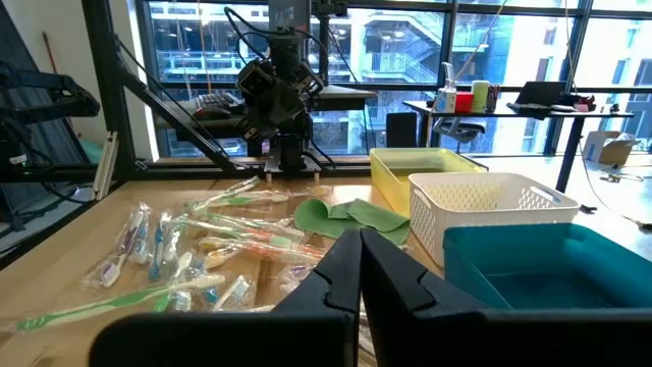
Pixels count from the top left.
Operator: Of the green cloth located at (350, 216) and point (264, 173), which has the smaller depth?
Robot: The green cloth located at (350, 216).
Operator: how far away is point (612, 122) from the camera in this shot
Robot: Around 3.66 metres.
Operator: How much distance separates the camera from point (311, 269)?
Robot: Around 0.40 metres.
Operator: How far from the camera would you say point (475, 65) is?
Robot: Around 3.51 metres.
